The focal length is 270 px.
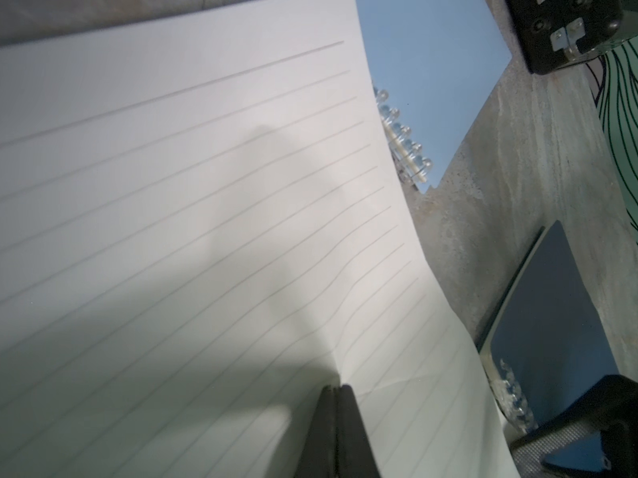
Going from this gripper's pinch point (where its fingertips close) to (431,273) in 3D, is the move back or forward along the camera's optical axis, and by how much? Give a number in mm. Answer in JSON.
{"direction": "forward", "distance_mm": 37}

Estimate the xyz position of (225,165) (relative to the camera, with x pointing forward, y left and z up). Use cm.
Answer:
(8.0, 2.7, 2.0)

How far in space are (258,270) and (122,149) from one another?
44 mm

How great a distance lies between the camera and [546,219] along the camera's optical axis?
208 mm

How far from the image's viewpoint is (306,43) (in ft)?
0.32

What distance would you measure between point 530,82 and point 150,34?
0.28 metres

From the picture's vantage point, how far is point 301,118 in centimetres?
9.5

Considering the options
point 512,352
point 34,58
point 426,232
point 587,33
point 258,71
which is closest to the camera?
point 34,58

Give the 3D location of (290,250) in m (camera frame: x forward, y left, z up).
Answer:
(0.087, 0.009, -0.004)

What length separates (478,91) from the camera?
17.2cm

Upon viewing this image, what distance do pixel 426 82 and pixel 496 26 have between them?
4.59 inches

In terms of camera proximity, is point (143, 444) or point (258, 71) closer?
point (143, 444)

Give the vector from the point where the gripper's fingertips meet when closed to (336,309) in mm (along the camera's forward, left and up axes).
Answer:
(3, -1, 27)

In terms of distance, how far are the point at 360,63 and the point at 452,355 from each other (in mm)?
134

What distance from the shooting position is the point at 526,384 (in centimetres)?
16.0

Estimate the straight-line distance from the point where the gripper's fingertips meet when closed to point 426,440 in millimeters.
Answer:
51

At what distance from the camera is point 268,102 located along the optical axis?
0.09m

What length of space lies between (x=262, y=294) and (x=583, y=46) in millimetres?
314

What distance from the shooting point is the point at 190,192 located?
2.98 inches

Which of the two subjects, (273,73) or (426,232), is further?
(426,232)

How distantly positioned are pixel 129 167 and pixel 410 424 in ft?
0.42

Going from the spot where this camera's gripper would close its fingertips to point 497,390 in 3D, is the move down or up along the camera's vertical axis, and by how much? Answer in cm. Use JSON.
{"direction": "down", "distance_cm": 2.8}

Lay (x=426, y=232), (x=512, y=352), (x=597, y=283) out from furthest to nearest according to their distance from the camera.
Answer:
(x=597, y=283) > (x=512, y=352) > (x=426, y=232)

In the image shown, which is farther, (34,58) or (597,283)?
(597,283)

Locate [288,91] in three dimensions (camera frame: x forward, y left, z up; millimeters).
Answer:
(93, 10, 47)

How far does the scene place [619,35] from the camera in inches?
8.03

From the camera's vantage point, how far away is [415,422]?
0.11 m
